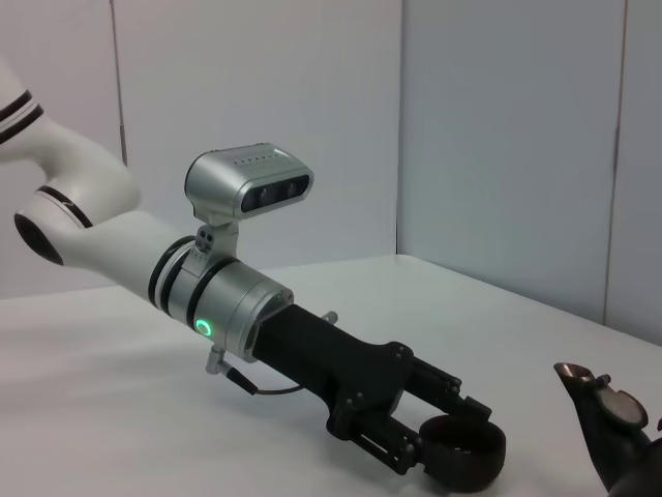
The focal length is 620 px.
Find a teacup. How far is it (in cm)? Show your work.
Pixel: (464, 460)
Opposite edges: (422, 454), (505, 454)
Size in the image = 505 - 422 = 83 px
Real size ≈ 4.9 cm
Depth = focal length · real size / size in the image = 620 · 4.9 / 83 = 36.6 cm
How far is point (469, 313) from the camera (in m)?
0.70
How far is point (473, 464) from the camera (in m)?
0.36
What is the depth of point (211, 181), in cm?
38.0
